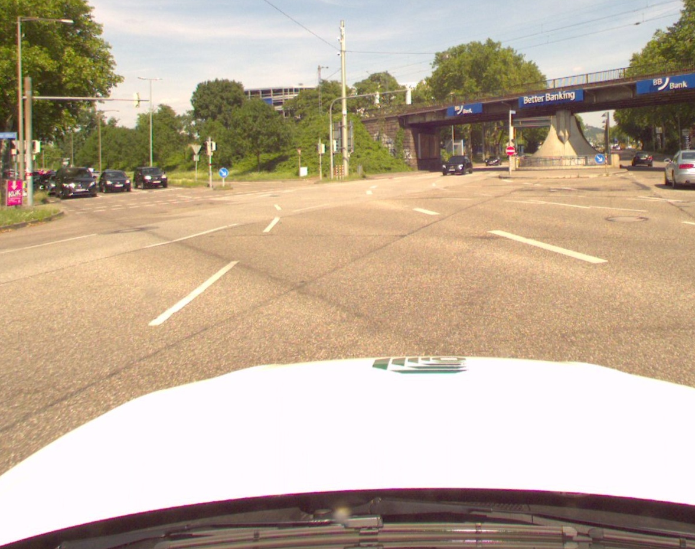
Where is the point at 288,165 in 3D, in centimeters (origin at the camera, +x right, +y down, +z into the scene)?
(-624, -1180, 6260)

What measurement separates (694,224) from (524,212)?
3315 mm

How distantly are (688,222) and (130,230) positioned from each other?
37.3 ft

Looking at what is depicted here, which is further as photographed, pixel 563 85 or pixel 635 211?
pixel 563 85

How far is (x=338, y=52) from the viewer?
44.7 meters

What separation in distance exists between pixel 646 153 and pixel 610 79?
1208 centimetres

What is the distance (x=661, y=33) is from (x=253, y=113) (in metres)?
54.9

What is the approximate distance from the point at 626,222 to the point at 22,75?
118 feet

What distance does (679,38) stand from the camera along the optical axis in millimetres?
63807

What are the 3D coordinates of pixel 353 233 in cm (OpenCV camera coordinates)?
(15, -73, 995)

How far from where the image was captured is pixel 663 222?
885 cm

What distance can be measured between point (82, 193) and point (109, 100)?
654 cm

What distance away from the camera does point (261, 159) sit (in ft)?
233

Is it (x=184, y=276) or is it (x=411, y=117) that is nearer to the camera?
(x=184, y=276)

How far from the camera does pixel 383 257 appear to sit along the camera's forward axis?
779 cm

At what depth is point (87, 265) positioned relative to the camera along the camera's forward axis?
885 cm

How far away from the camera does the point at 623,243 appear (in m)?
7.62

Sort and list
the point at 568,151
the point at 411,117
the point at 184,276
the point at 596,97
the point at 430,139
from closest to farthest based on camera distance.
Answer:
the point at 184,276 → the point at 596,97 → the point at 568,151 → the point at 411,117 → the point at 430,139

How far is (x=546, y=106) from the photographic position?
4479 cm

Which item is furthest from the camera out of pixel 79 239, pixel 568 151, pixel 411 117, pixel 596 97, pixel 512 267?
pixel 411 117

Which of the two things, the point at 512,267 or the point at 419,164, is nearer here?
the point at 512,267

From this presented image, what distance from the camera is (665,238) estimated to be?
25.8 feet

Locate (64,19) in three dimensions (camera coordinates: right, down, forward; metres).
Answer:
(-18.37, -16.40, 36.90)
